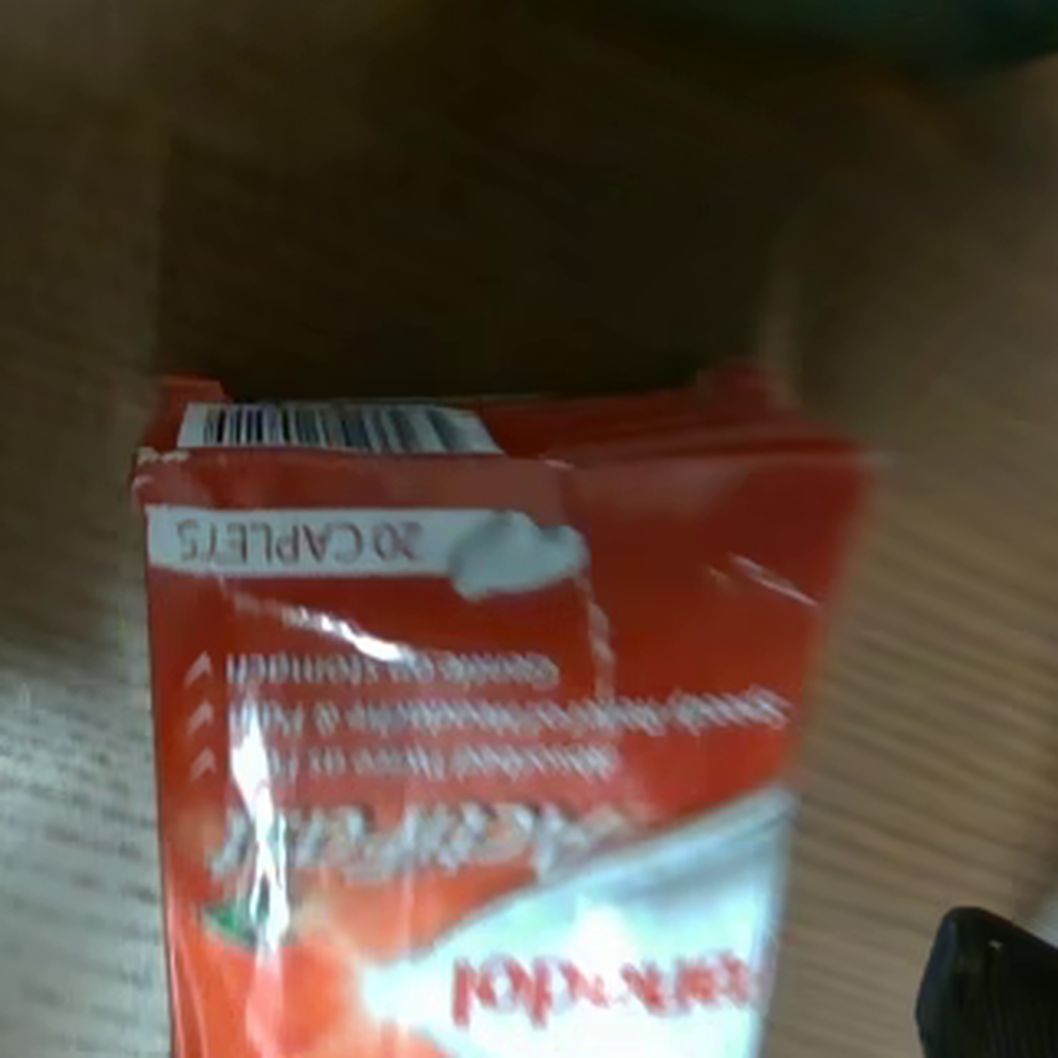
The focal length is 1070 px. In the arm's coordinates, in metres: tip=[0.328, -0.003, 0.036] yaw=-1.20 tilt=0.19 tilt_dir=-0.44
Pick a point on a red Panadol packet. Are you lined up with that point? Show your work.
Red Panadol packet: pixel (487, 596)
Spot straight below the gripper: (361, 884)
Error right in the picture ≈ 0.011 m
Error up in the picture ≈ 0.031 m
Picture right, in the arm's axes = (cos(yaw), sin(yaw)) = (cos(-1.20), sin(-1.20)) = (0.362, -0.932)
Picture up, in the arm's axes = (-sin(yaw), cos(yaw)) = (0.932, 0.362)
Move = error right * picture right + error up * picture up = 0.011 * (0.362, -0.932) + 0.031 * (0.932, 0.362) = (0.033, 0.001) m
Goal = tip + move = (0.328, -0.003) + (0.033, 0.001) = (0.361, -0.002) m
Distance to move = sqrt(0.033^2 + 0.001^2) = 0.033 m
Lined up (within 0.02 m)? 0.033 >= 0.02, so no
